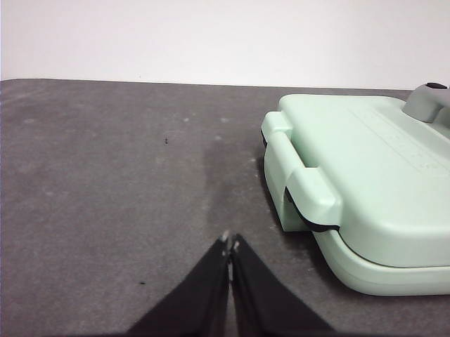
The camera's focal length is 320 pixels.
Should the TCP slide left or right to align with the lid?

Right.

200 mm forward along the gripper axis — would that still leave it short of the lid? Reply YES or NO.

NO.

